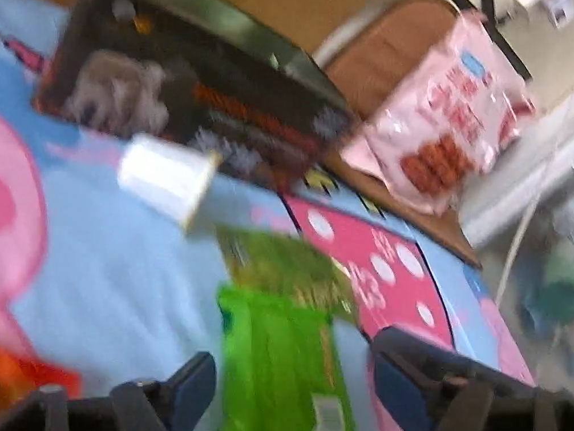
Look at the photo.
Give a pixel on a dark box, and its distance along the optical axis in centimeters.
189,97, 23 centimetres
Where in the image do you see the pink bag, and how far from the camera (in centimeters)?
439,120, 45 centimetres
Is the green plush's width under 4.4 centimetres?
I can't find the green plush in this picture.
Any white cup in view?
yes
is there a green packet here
yes
